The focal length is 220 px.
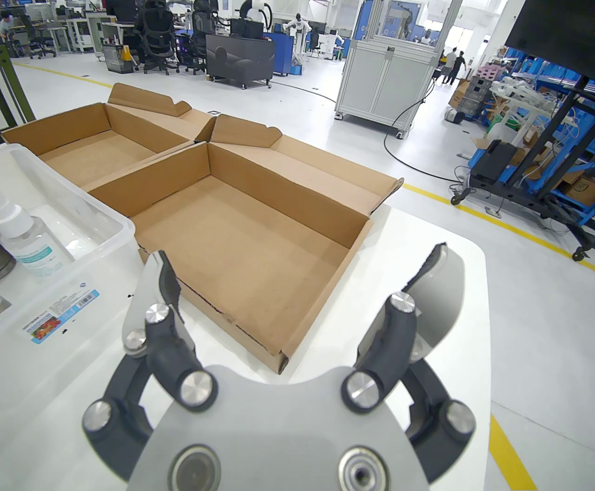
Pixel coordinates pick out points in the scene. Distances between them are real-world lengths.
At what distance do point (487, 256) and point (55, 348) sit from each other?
1831mm

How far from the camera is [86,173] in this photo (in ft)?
1.338

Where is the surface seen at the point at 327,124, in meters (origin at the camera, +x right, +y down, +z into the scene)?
(0.453, -1.386, 2.658)

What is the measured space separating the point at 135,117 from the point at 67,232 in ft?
0.931

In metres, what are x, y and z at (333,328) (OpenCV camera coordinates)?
(0.052, 0.109, 0.266)

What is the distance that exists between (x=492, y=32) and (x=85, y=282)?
7907 mm

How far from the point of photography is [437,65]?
81.06 inches

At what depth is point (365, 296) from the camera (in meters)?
0.303

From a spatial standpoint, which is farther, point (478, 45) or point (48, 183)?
point (478, 45)

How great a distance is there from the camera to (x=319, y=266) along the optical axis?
1.082 feet

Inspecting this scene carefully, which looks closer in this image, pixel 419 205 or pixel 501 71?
pixel 419 205

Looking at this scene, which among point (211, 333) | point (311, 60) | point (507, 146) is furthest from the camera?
point (311, 60)

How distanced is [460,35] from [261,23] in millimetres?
4902

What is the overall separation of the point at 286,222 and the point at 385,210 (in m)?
0.215

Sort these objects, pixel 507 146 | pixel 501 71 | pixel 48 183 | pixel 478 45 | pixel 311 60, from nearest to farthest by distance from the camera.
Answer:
pixel 48 183 < pixel 507 146 < pixel 501 71 < pixel 478 45 < pixel 311 60

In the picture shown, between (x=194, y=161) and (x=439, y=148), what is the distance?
307.9 cm

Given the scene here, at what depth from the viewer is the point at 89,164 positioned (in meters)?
0.430

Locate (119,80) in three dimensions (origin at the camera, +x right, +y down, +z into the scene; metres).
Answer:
(-2.412, -2.253, 2.963)

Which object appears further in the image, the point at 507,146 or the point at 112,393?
the point at 507,146

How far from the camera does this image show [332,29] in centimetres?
667.5

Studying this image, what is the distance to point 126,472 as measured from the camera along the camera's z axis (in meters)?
0.053

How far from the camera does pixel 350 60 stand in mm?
2441

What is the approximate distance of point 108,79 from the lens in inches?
115.06
